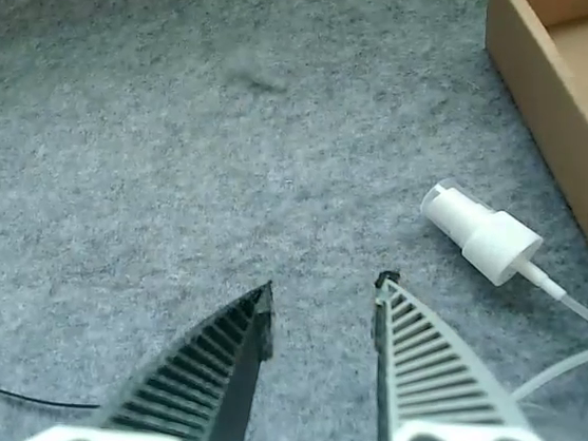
Question: what is distance of the surface at 587,367 to the camera
Answer: 15.9 centimetres.

Question: I'd like the distance from the camera to the surface at 57,144.
Answer: 26.4 centimetres.

Question: which of the surface at 297,44 and the surface at 332,322 does the camera see from farther away
Answer: The surface at 297,44.

Question: Which object, the surface at 108,26 or the surface at 356,402, has more distance to the camera?
Answer: The surface at 108,26.

Question: So how far is the surface at 332,322 from the surface at 356,402?
Answer: 3.0 centimetres.

